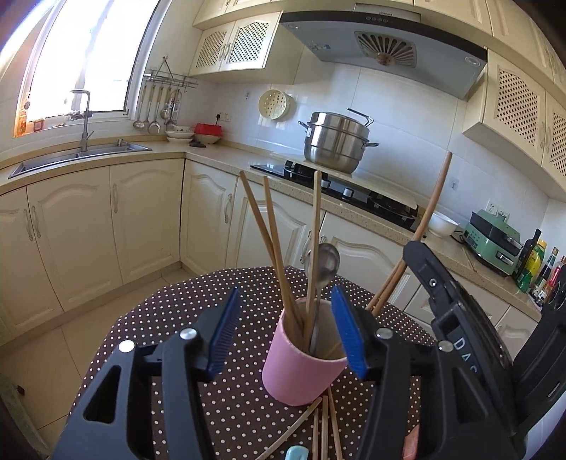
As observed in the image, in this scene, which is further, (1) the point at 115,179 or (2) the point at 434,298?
(1) the point at 115,179

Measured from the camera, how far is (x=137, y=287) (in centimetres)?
109.8

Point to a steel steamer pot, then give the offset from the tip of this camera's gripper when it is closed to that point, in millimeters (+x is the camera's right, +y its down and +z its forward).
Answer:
(336,145), offset (222, -423, 727)

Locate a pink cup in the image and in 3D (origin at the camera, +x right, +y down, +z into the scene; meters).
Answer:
(301,368), at (0.014, 0.117, 0.167)

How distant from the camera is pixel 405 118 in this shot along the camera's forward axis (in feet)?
3.19

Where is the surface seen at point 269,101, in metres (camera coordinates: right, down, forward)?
(-0.109, -0.922, 1.281)

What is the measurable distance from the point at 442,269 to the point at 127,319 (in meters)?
0.38

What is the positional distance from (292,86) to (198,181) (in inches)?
35.62

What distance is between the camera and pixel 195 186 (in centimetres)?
108.4

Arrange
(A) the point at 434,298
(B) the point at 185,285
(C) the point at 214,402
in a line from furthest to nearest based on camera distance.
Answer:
(B) the point at 185,285 → (C) the point at 214,402 → (A) the point at 434,298

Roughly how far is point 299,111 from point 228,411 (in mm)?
1497

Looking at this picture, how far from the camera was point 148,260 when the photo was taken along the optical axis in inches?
43.92

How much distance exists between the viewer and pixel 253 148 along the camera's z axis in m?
1.50

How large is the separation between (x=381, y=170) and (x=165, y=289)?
47.87 inches

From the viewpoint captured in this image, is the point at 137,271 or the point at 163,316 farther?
the point at 137,271

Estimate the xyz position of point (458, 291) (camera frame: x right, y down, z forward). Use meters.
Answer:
(0.128, 0.041, 0.119)

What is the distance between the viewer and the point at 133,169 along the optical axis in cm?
81.8

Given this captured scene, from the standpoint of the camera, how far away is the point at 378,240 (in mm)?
678

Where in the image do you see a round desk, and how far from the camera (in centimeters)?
[184,318], 28.3 centimeters

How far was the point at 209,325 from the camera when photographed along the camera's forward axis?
7.9 centimetres

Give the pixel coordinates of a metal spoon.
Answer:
(324, 265)
